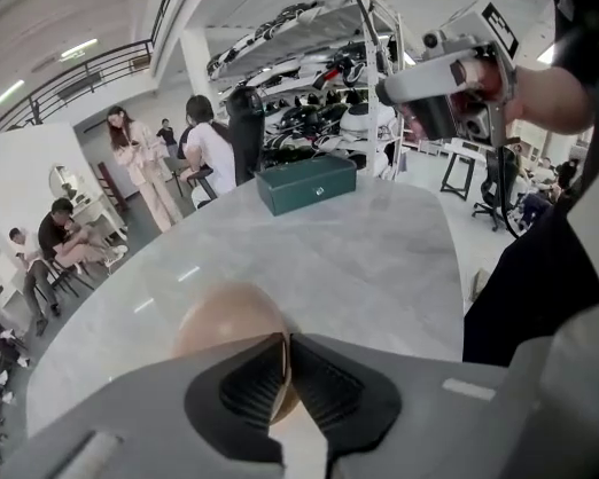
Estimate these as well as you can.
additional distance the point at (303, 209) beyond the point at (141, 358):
26.7 cm
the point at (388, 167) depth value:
126.0 cm
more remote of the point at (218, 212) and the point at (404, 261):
the point at (218, 212)
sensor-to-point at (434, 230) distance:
32.1 cm
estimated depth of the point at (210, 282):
27.5 cm
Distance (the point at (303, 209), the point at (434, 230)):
30.2 cm
